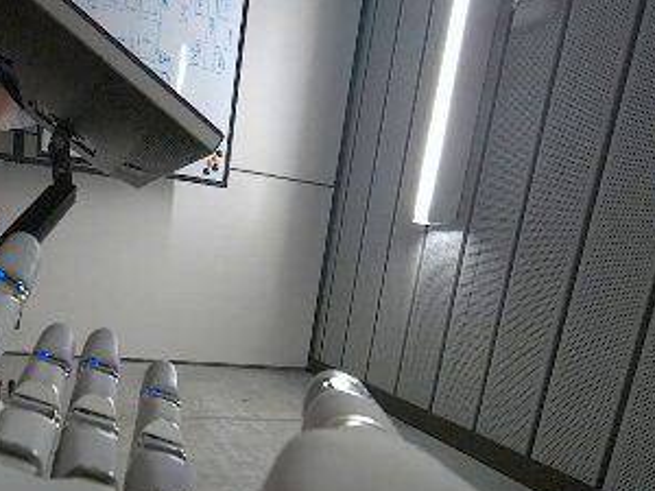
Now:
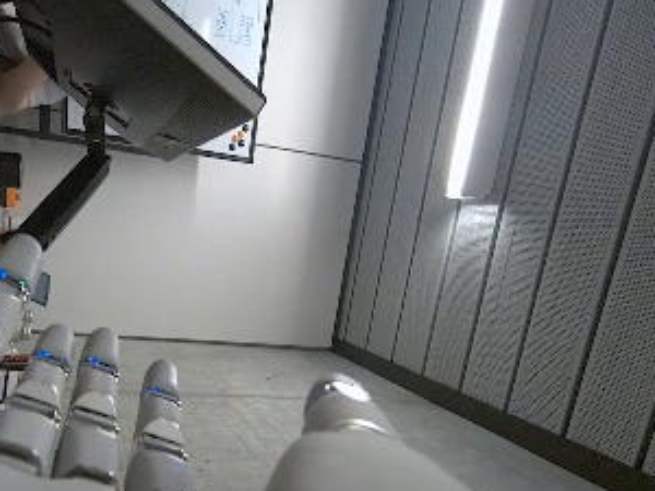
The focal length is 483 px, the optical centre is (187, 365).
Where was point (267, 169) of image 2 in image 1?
[241, 192]
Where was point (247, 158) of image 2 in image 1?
[221, 182]
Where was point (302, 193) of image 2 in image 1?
[276, 216]
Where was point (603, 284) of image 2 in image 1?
[562, 309]
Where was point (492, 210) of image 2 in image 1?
[457, 236]
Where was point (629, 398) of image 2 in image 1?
[589, 419]
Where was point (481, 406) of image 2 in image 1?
[450, 426]
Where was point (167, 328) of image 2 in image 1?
[142, 349]
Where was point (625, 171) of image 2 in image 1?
[579, 200]
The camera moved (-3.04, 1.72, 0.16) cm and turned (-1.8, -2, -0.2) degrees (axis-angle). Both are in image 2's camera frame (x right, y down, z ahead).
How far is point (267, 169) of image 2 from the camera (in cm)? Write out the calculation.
In image 1: (241, 192)
Lens distortion: small, but non-square pixels can throw off triangulation
Depth by eye: about 223.8 cm
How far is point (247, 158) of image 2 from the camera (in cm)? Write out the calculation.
In image 1: (221, 182)
Lens distortion: small, but non-square pixels can throw off triangulation
Depth by eye: about 204.7 cm
